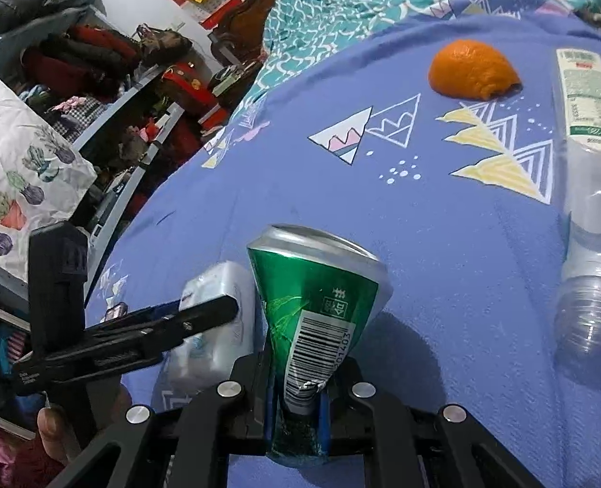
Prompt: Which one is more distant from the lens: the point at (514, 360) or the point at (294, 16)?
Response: The point at (294, 16)

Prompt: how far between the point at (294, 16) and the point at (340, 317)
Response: 2006 mm

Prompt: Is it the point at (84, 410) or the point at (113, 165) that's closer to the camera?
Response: The point at (84, 410)

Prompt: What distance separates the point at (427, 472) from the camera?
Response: 57 mm

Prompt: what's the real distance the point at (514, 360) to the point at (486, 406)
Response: 26 mm

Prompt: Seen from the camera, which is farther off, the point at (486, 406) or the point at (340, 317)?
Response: The point at (486, 406)

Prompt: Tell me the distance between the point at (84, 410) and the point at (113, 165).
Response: 1575 mm

